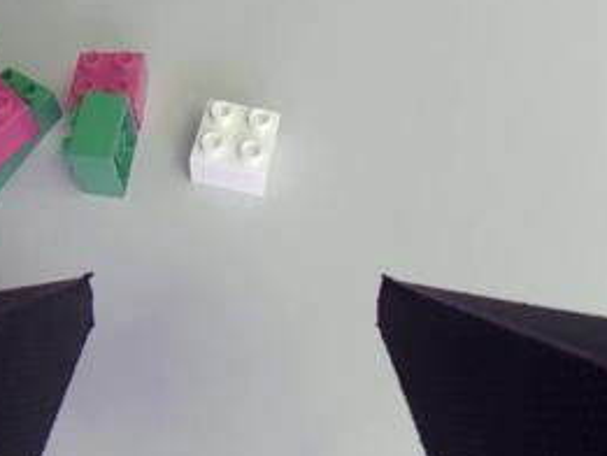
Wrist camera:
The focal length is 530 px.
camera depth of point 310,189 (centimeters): 23
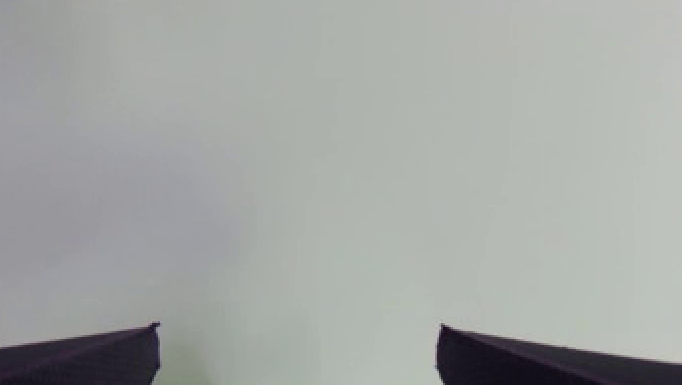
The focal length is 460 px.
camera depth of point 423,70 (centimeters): 24
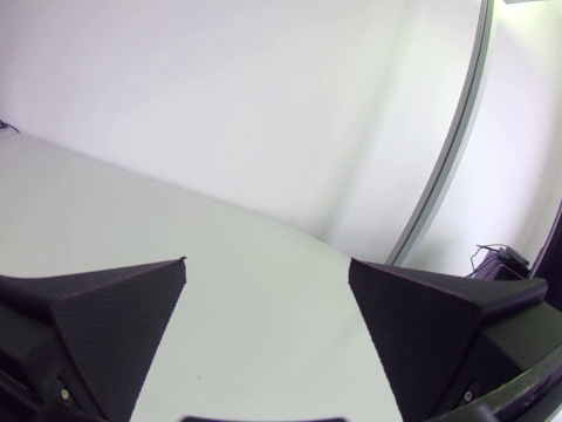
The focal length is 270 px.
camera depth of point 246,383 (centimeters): 30
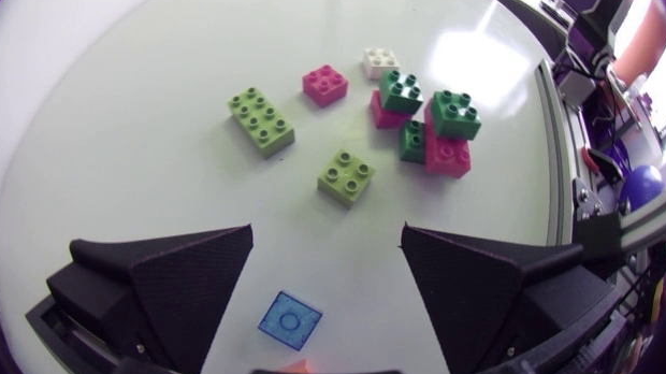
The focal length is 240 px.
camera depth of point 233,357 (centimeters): 14
